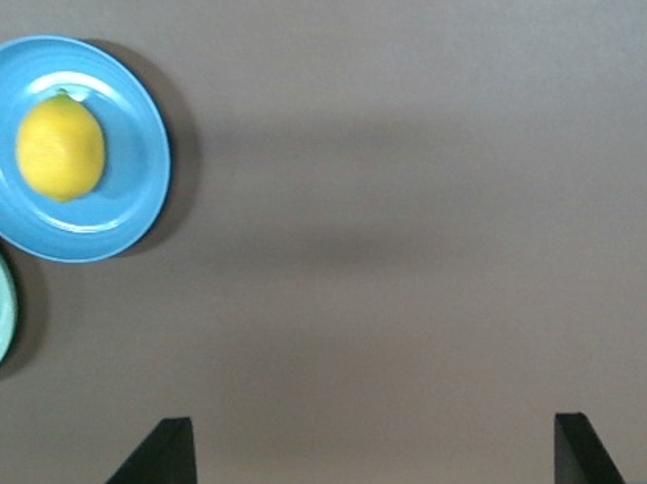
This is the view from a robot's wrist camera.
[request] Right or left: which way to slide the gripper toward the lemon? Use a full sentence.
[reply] Compared with the jaws, the lemon is off to the left.
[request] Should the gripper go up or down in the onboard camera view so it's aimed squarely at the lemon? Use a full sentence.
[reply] For the jaws to point directly at the lemon, the camera frame direction is up.
